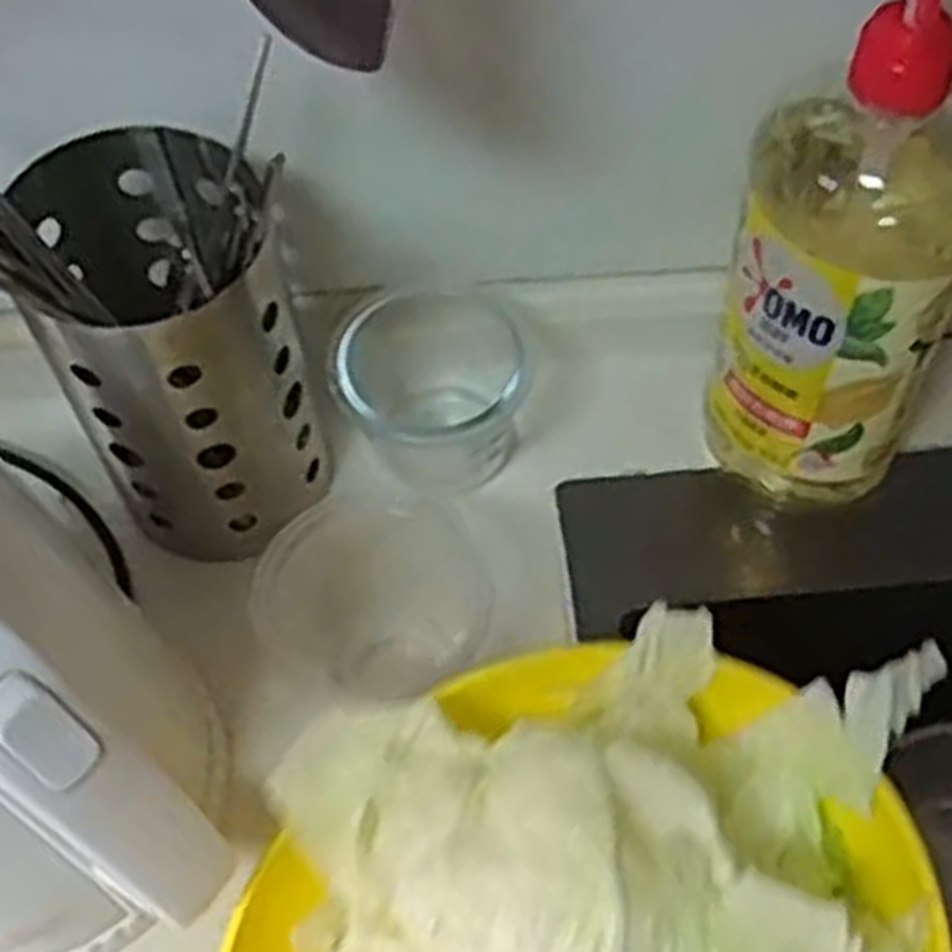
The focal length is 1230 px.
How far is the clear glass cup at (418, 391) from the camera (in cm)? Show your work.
Edge pixels: (430, 289), (430, 490)
Actual span ≈ 9.5 cm
Apparent span = 490 - 289 = 201 px
Distance = focal length · actual span / apparent span = 1230 · 9.5 / 201 = 58.1 cm
